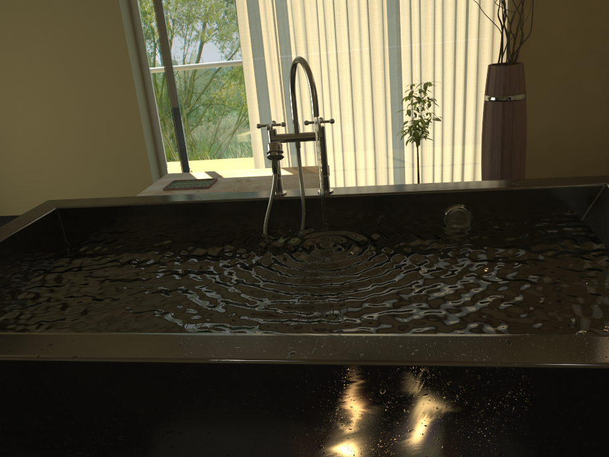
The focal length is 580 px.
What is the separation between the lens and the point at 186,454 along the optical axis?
114 centimetres

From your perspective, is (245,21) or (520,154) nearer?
(520,154)

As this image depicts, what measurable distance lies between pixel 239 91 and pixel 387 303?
3.15 meters

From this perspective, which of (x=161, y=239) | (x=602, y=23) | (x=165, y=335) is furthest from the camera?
(x=602, y=23)

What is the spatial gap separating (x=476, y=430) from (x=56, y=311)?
1122mm

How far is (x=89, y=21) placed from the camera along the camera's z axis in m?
4.07

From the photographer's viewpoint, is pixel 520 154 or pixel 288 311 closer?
pixel 288 311

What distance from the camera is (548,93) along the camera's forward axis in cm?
378

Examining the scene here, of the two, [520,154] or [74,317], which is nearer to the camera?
[74,317]

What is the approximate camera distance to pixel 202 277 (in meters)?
1.67

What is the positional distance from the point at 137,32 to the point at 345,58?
1.57m

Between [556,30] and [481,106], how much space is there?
0.63m

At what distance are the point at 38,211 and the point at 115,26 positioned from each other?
2450mm

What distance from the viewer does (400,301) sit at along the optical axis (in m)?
1.43

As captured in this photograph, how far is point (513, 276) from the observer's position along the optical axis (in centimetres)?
150

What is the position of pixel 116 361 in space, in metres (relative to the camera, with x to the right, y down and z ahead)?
(-0.35, 0.25, 1.08)

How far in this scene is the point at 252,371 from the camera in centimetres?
104

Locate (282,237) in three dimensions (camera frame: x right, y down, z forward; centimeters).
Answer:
(-7, 3, 190)

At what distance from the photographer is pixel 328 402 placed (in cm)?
104

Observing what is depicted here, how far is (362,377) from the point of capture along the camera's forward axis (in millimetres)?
1011

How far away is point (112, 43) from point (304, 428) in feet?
12.3

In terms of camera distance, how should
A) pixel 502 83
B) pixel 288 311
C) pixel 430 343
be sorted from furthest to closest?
pixel 502 83 → pixel 288 311 → pixel 430 343

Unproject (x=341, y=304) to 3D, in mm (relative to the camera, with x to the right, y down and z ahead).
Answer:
(91, 190, 1438)
